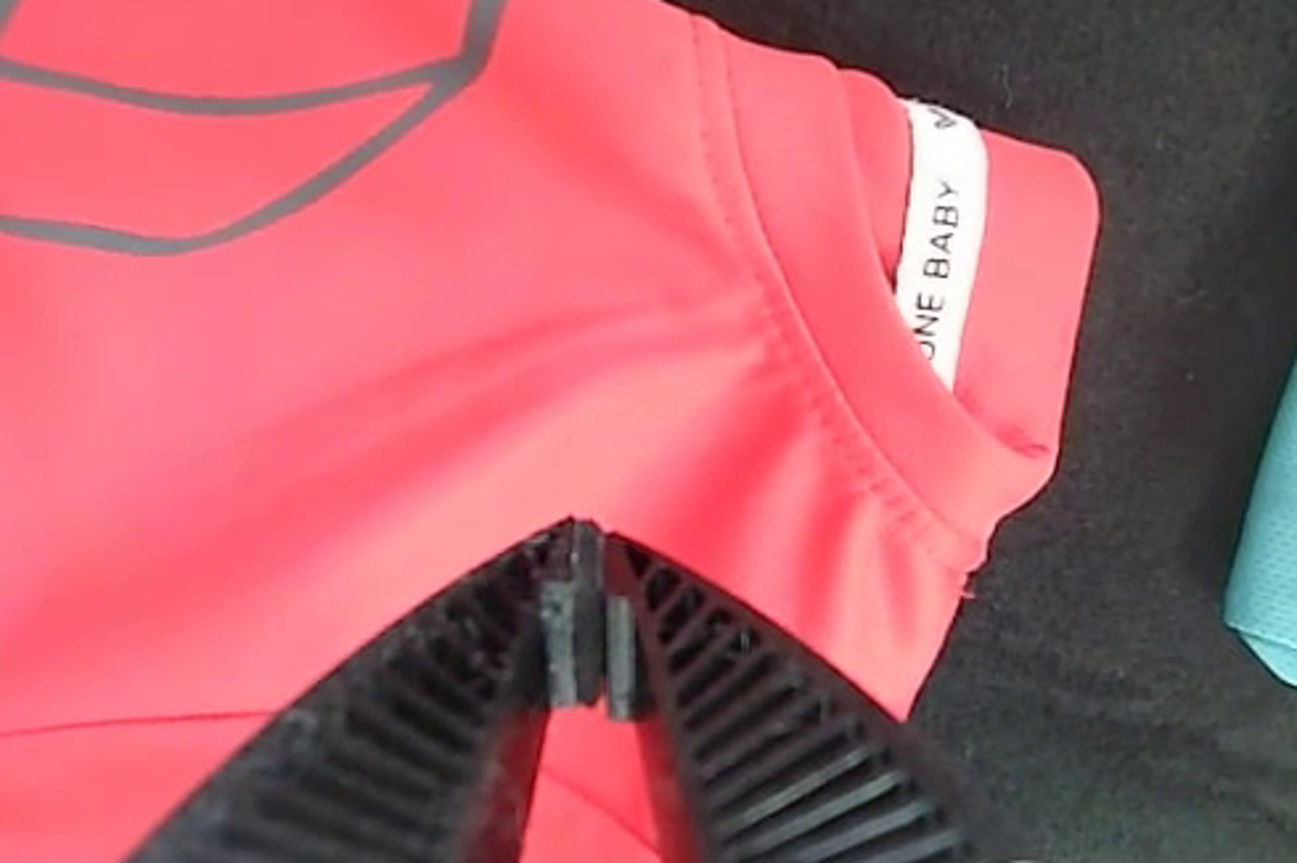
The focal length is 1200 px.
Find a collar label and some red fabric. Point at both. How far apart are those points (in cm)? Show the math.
Collar label: at (943, 239), depth ~ 16.3 cm
Red fabric: at (342, 361), depth ~ 17.0 cm
Gap in the image plane ~ 8.5 cm
Depth gap = 17.0 - 16.3 = 0.7 cm
Distance = sqrt(gap in the image plane**2 + depth gap**2) = sqrt(8.5**2 + 0.7**2) = 8.5 cm
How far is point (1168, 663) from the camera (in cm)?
19.8
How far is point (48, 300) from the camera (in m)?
0.167
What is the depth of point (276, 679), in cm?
16.9
